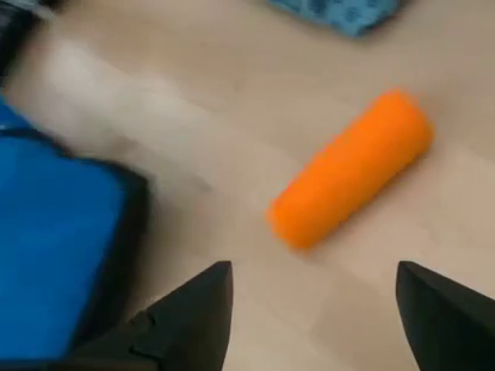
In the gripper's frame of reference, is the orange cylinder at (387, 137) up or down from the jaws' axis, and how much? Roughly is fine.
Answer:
You'd move 2 centimetres up.
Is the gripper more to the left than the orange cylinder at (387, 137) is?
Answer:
Yep.
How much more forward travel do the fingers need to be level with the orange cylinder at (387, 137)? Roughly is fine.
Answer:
About 11 centimetres, forward only.
